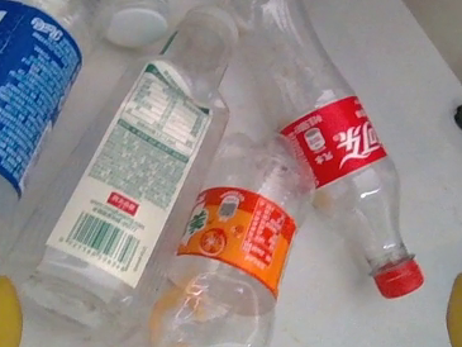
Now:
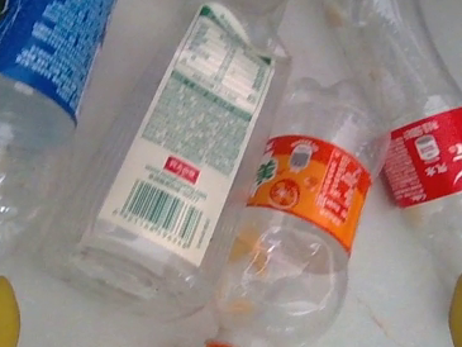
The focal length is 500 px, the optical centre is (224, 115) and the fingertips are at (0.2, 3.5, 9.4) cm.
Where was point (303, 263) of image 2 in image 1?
[230, 306]
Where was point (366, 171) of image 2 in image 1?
[290, 217]
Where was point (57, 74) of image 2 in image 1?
[3, 147]
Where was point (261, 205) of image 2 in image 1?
[192, 253]
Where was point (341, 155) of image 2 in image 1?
[265, 203]
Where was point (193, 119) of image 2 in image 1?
[135, 160]
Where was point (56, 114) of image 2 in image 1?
out of view
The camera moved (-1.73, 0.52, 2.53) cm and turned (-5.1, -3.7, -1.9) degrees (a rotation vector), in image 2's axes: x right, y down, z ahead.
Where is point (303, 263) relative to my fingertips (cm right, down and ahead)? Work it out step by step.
Same point in image 1: (230, 306)
Lens distortion: small
Corrected for the turn = (230, 306) rotated by (5.1, 3.7, 1.9) degrees = (256, 258)
Parallax in x = 256 - 303 = -47 px
Pixels from centre = 256 - 224 = 32 px
Depth = (focal length * move right - pixels from centre * move ahead) / parallax = (500 * (-1.73) - 32 * 2.53) / (-47) = (-865 - 80.96) / (-47) = -945.96 / (-47) = 20.1 cm
Right of the camera = (x - centre x) * depth / focal length = (303 - 224) * 20.1 / 500 = 3.2 cm
Down from the camera = (y - centre y) * depth / focal length = (263 - 115) * 20.1 / 500 = 5.9 cm
Offset = (right, down, depth) - fingertips = (3.2, 5.9, 20.1) - (0.2, 3.5, 9.4) = (3.0, 2.4, 10.7) cm
Between the fingers? no
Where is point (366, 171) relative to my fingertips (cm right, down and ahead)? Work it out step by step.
Same point in image 1: (290, 217)
Lens distortion: small
Corrected for the turn = (290, 217) rotated by (5.1, 3.7, 1.9) degrees = (319, 175)
Parallax in x = 319 - 366 = -47 px
Pixels from centre = 319 - 224 = 95 px
Depth = (focal length * move right - pixels from centre * move ahead) / parallax = (500 * (-1.73) - 95 * 2.53) / (-47) = (-865 - 240.35) / (-47) = -1105.35 / (-47) = 23.5 cm
Right of the camera = (x - centre x) * depth / focal length = (366 - 224) * 23.5 / 500 = 6.7 cm
Down from the camera = (y - centre y) * depth / focal length = (171 - 115) * 23.5 / 500 = 2.6 cm
Offset = (right, down, depth) - fingertips = (6.7, 2.6, 23.5) - (0.2, 3.5, 9.4) = (6.5, -0.9, 14.1) cm
Between the fingers? no
